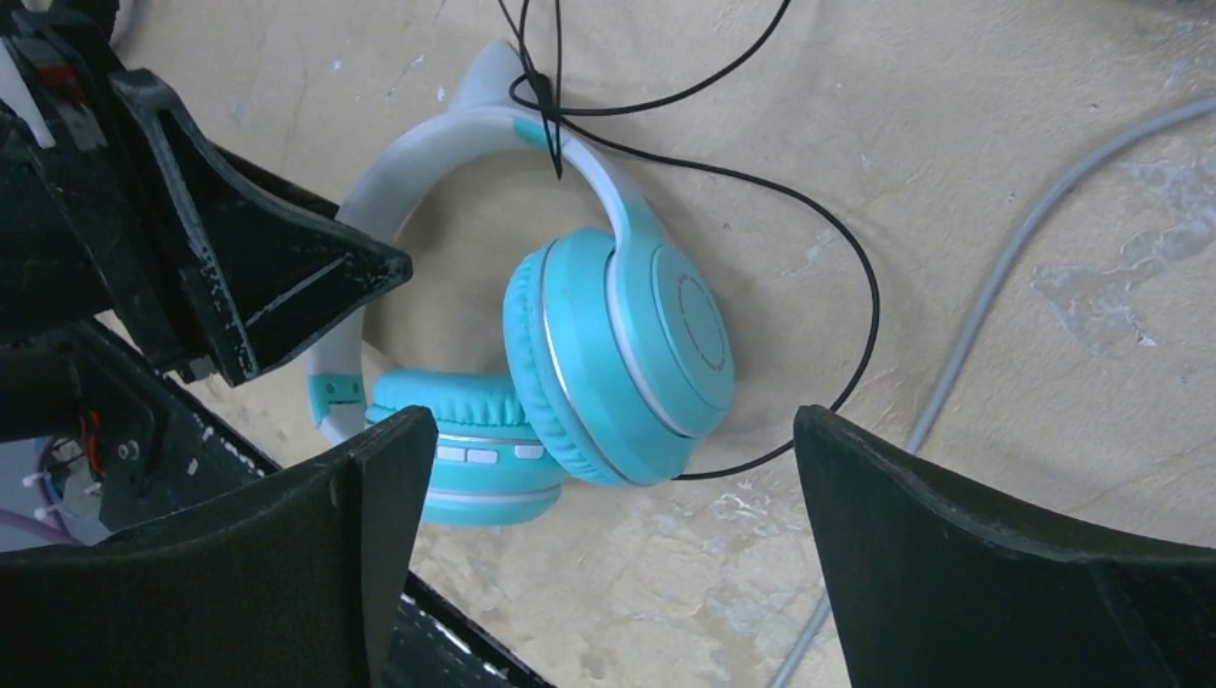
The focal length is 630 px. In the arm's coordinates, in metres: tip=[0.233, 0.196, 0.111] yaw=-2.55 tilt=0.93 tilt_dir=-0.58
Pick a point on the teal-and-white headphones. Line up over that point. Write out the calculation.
Teal-and-white headphones: at (610, 400)
Where the gripper would land: (681, 396)
Error right in the picture: about -0.017 m
Error up in the picture: about 0.000 m
Picture right, in the arm's axes = (cos(yaw), sin(yaw)) = (cos(-2.55), sin(-2.55)) = (-0.830, -0.558)
Picture up, in the arm's axes = (-sin(yaw), cos(yaw)) = (0.558, -0.830)
Move = error right * picture right + error up * picture up = -0.017 * (-0.830, -0.558) + 0.000 * (0.558, -0.830) = (0.014, 0.009) m
Target = tip + move = (0.233, 0.196) + (0.014, 0.009) = (0.247, 0.205) m
Distance to move = sqrt(0.014^2 + 0.009^2) = 0.017 m
Already lined up (within 0.02 m)? 0.017 < 0.02, so yes
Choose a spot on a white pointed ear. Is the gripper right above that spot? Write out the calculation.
White pointed ear: at (495, 68)
Where the gripper would land: (681, 396)
Error right in the picture: about -0.109 m
Error up in the picture: about 0.134 m
Picture right, in the arm's axes = (cos(yaw), sin(yaw)) = (cos(-2.55), sin(-2.55)) = (-0.830, -0.558)
Picture up, in the arm's axes = (-sin(yaw), cos(yaw)) = (0.558, -0.830)
Move = error right * picture right + error up * picture up = -0.109 * (-0.830, -0.558) + 0.134 * (0.558, -0.830) = (0.165, -0.050) m
Target = tip + move = (0.233, 0.196) + (0.165, -0.050) = (0.398, 0.146) m
Distance to move = sqrt(0.165^2 + (-0.050)^2) = 0.172 m
Lined up (within 0.02 m)? 0.172 >= 0.02, so no
